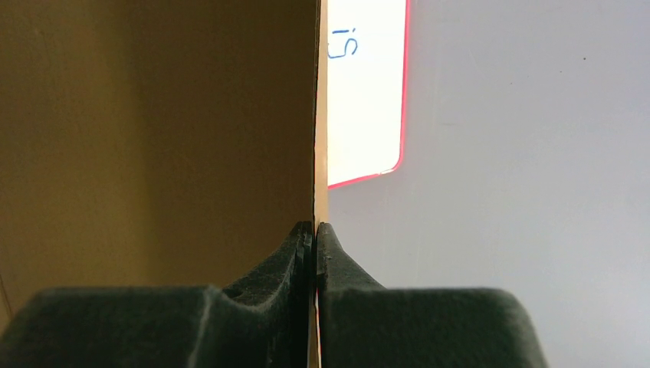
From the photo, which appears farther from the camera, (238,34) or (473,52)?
(473,52)

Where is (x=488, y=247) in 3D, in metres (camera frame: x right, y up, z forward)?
(0.273, -0.103, 0.560)

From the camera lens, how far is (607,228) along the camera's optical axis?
0.51 metres

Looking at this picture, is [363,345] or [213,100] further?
[213,100]

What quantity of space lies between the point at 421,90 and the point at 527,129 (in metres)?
0.16

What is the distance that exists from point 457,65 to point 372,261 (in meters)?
0.36

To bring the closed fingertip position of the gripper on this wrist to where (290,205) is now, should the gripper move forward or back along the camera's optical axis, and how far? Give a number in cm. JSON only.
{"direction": "forward", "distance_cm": 3.2}

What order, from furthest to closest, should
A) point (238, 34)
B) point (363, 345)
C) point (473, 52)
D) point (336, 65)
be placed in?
point (473, 52), point (336, 65), point (238, 34), point (363, 345)

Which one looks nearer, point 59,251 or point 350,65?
point 59,251

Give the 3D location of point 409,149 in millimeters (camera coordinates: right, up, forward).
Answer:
(133, 58, 535)

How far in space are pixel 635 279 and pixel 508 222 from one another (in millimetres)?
214

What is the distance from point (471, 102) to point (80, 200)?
485mm

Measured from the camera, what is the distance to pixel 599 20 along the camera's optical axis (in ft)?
1.39

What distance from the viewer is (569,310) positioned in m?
0.56

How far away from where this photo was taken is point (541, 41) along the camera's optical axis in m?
0.44

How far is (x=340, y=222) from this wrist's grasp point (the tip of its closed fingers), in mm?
453

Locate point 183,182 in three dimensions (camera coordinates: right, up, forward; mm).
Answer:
(-79, 2, 182)

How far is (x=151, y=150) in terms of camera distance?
0.18 metres

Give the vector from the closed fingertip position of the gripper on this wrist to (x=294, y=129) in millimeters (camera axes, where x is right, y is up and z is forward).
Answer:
(-12, 48, 23)

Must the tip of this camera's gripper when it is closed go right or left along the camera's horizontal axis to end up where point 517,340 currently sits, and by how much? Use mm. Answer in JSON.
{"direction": "right", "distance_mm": 23}

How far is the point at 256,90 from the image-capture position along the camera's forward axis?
17.0 centimetres

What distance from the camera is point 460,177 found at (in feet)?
1.74

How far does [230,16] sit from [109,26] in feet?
0.21

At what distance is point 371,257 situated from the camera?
612mm

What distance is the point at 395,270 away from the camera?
2.011 ft

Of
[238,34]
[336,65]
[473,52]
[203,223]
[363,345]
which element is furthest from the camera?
[473,52]

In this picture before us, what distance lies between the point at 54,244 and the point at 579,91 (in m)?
0.59
